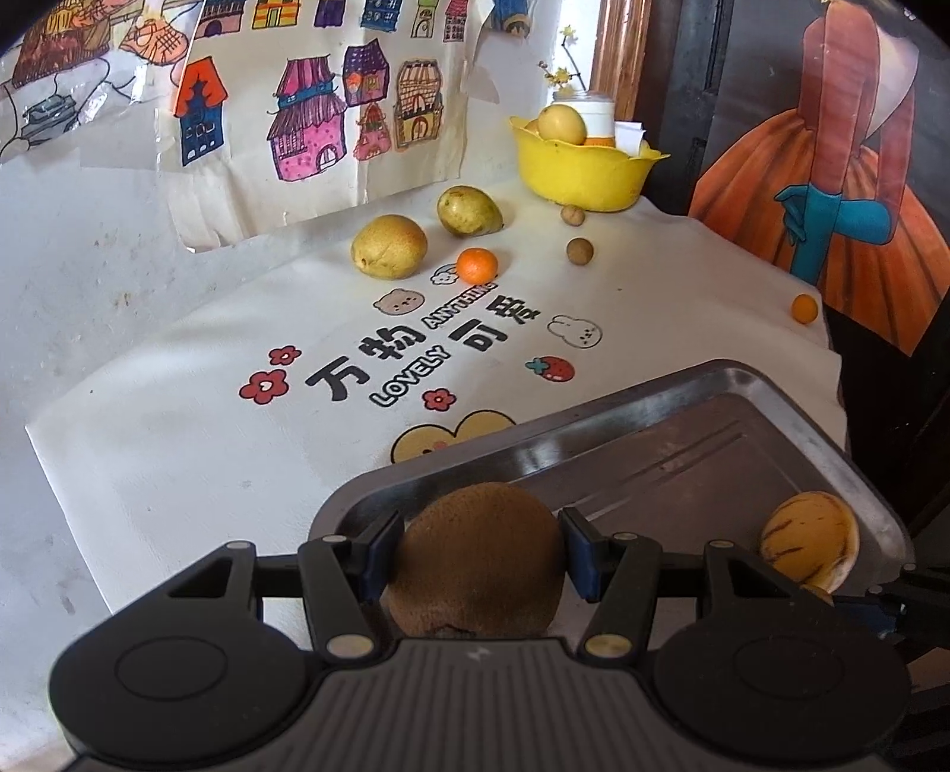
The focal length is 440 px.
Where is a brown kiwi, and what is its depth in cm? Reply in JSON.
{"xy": [475, 562], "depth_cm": 11.8}
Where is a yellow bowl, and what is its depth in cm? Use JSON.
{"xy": [579, 170], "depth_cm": 46.1}
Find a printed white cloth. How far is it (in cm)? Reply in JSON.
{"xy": [238, 452], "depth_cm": 20.8}
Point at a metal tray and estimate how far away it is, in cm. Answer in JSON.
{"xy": [683, 452], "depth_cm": 23.3}
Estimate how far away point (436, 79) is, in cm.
37.8
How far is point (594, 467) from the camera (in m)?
0.219
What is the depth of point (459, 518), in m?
0.127
